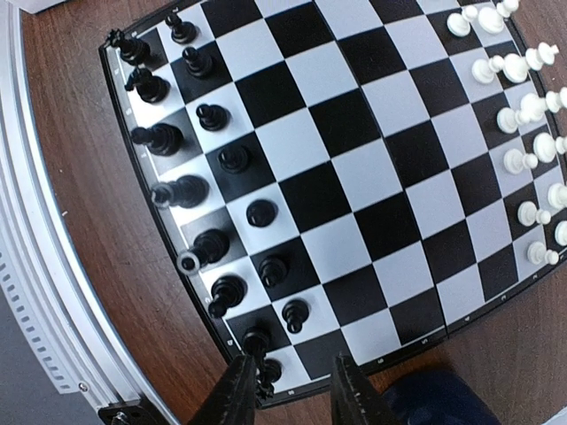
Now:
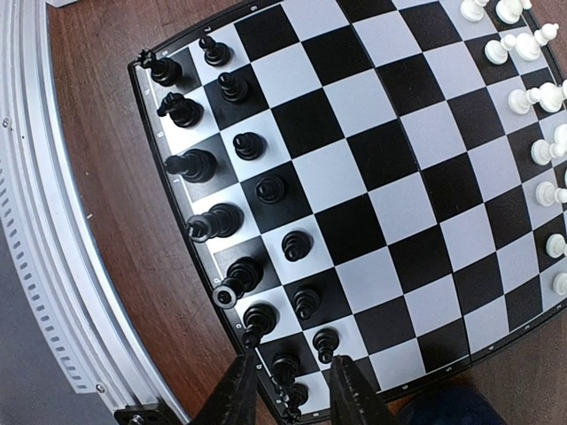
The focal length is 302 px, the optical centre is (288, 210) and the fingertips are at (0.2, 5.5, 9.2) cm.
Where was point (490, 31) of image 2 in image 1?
[453, 5]
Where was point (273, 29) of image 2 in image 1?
[238, 7]
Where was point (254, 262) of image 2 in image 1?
[220, 233]
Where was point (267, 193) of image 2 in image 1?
[230, 160]
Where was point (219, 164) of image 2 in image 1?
[184, 137]
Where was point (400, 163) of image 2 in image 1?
[363, 130]
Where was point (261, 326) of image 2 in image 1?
[229, 297]
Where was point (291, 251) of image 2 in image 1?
[254, 216]
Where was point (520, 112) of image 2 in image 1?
[484, 81]
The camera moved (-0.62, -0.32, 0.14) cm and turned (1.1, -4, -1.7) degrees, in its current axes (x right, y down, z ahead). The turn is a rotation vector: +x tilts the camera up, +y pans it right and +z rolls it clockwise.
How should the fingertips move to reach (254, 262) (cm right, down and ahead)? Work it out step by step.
In image 1: (220, 233)
Lens distortion: too large to triangulate
Estimated depth: about 16.6 cm
Right of the camera = (x - centre x) * depth / focal length = (254 - 288) * 16.6 / 302 = -1.9 cm
Down from the camera = (y - centre y) * depth / focal length = (262 - 210) * 16.6 / 302 = 2.9 cm
Offset = (right, down, depth) - fingertips = (-1.9, 2.9, 16.6) - (0.2, 5.5, 9.2) = (-2.1, -2.6, 7.4) cm
Between the fingers? no
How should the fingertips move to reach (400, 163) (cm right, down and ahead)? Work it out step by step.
In image 1: (363, 130)
Lens distortion: too large to triangulate
Estimated depth: about 15.4 cm
Right of the camera: about 6.1 cm
Down from the camera: about -2.5 cm
Offset = (right, down, depth) - fingertips = (6.1, -2.5, 15.4) - (0.2, 5.5, 9.2) = (5.9, -8.0, 6.2) cm
Between the fingers? no
